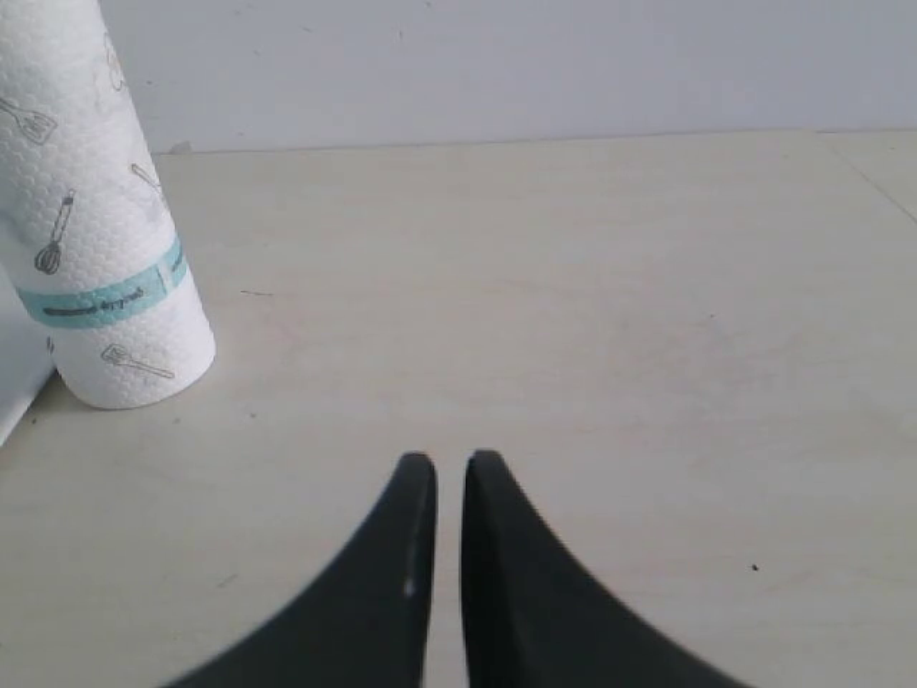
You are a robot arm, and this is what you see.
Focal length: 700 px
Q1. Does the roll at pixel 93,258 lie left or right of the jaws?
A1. Left for the roll at pixel 93,258.

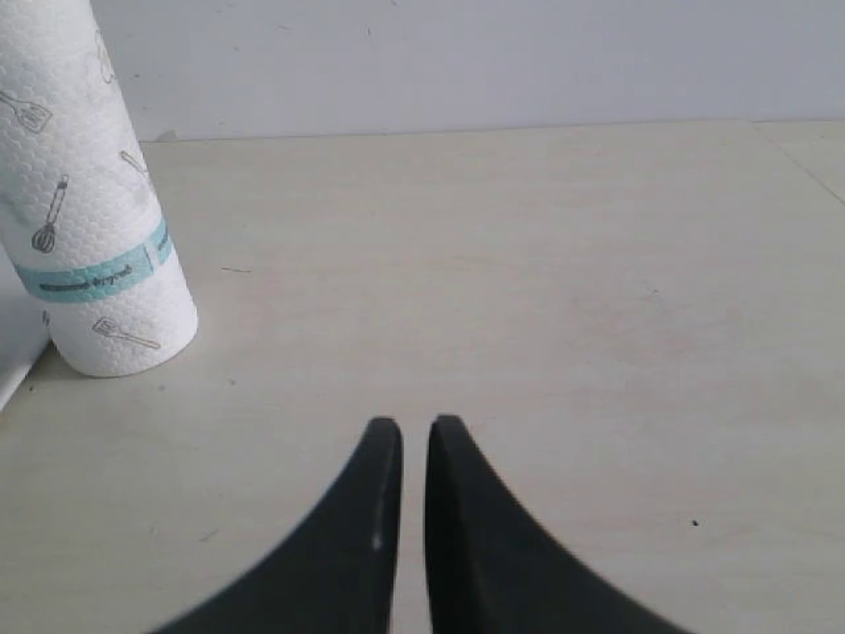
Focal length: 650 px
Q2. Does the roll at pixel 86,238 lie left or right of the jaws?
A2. Left for the roll at pixel 86,238.

